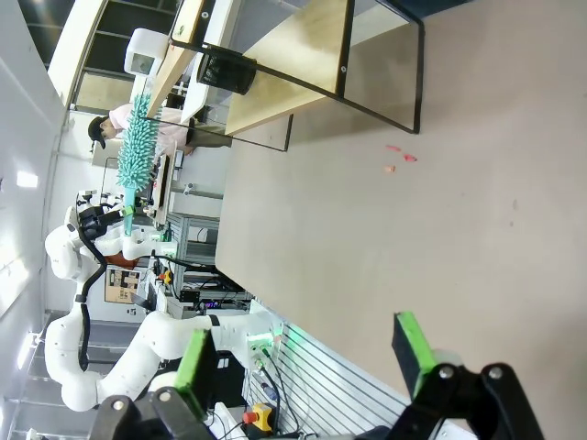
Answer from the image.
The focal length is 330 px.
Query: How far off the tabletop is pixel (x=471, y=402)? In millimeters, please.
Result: Approx. 283 millimetres.
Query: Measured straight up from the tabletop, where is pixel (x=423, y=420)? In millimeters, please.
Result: Approx. 302 millimetres.
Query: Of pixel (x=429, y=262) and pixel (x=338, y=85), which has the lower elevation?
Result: Pixel (x=429, y=262).
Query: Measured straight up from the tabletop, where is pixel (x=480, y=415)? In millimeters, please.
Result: Approx. 279 millimetres.
